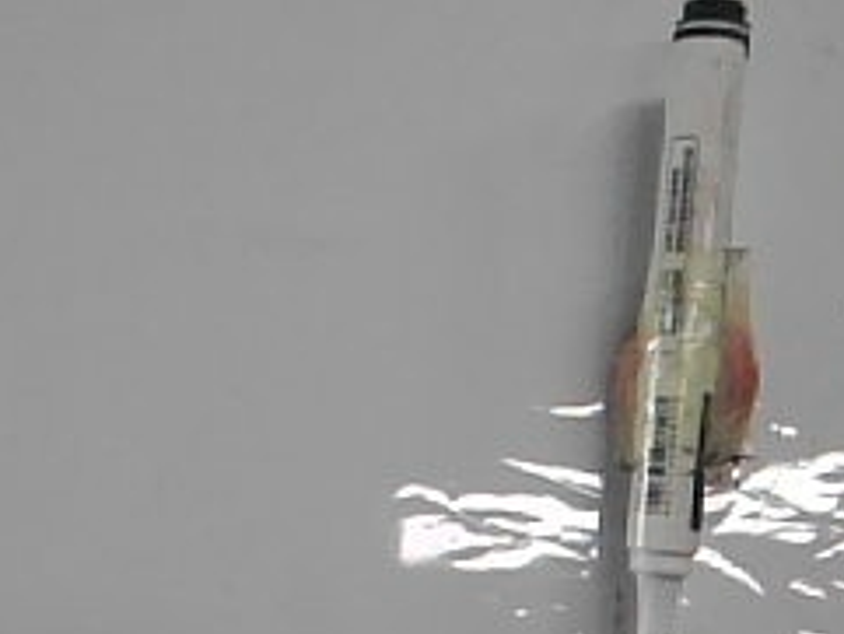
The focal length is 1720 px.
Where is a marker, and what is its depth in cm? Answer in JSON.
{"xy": [688, 359], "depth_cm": 34.1}
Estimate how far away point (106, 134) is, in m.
0.361
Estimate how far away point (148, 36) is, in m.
0.362
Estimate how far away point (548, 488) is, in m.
0.360
